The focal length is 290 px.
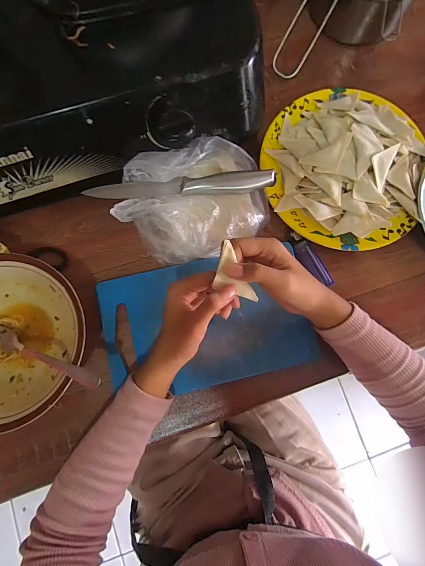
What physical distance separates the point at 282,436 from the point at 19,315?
38.6 centimetres

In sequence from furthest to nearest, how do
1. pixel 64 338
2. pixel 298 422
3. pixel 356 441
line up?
pixel 356 441
pixel 298 422
pixel 64 338

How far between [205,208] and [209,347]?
160 millimetres

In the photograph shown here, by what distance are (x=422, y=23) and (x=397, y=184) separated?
268 millimetres

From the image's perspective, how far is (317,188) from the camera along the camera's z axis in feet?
1.177

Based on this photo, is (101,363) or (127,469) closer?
(127,469)

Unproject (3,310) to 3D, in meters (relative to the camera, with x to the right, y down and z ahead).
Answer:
(-0.244, 0.032, 0.340)

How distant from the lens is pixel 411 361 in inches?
11.91

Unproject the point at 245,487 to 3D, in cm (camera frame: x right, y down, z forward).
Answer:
(4.0, 25.3, 35.9)

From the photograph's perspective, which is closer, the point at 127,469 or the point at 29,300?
the point at 127,469

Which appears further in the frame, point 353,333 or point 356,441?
point 356,441

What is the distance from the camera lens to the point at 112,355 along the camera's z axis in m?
0.338

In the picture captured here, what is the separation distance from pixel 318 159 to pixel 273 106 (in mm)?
115

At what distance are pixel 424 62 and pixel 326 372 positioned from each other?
0.461 meters

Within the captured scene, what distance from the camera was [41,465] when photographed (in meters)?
0.324

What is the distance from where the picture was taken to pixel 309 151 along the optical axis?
1.186 ft

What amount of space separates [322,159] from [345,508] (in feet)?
1.532

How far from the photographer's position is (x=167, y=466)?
407mm

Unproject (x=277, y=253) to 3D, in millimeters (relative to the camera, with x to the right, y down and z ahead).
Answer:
(62, -28, 276)

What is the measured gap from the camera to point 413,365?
0.301 meters

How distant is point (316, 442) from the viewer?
452 millimetres

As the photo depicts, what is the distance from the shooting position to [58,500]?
273 mm

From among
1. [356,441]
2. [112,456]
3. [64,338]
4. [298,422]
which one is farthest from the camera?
[356,441]
